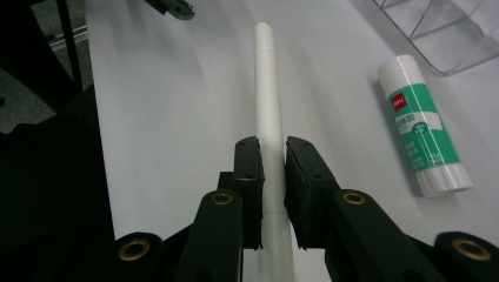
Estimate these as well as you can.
the glue stick at (443,178) real-world length = 3.8 inches
distance from camera to the glue stick at (443,178) = 5.8 inches
